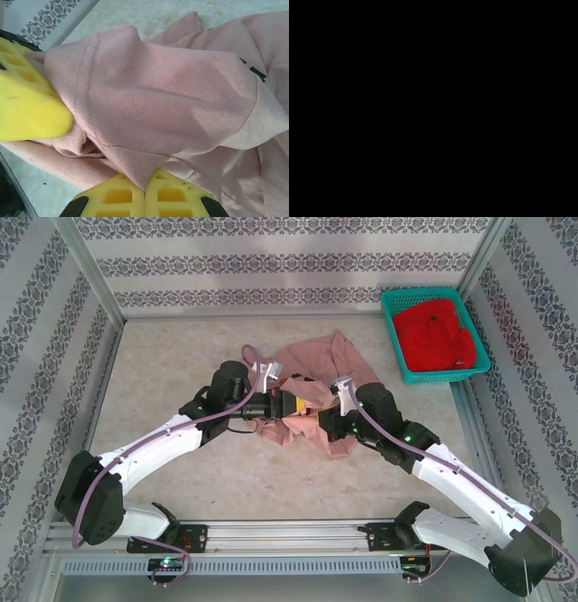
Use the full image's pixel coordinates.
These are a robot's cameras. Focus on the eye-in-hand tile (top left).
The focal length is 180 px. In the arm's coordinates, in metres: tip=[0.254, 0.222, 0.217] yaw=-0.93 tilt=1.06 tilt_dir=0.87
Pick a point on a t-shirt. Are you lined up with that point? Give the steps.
T-shirt: at (158, 104)
Where the gripper would land if lowered straight down: (145, 177)
Gap right in the picture: about 0.013 m
Gap up in the picture: about 0.033 m
Picture right, in the arm's axes = (cos(yaw), sin(yaw)) = (cos(-0.93), sin(-0.93)) = (0.598, -0.802)
Picture up, in the arm's axes = (-sin(yaw), cos(yaw)) = (0.802, 0.598)
Move = gap right * picture right + gap up * picture up = 0.013 * (0.598, -0.802) + 0.033 * (0.802, 0.598) = (0.034, 0.009) m
New position = tip + move = (0.254, 0.222) + (0.034, 0.009) = (0.288, 0.231) m
Distance to move = sqrt(0.034^2 + 0.009^2) = 0.035 m
Lined up (within 0.02 m)? 0.035 >= 0.02, so no
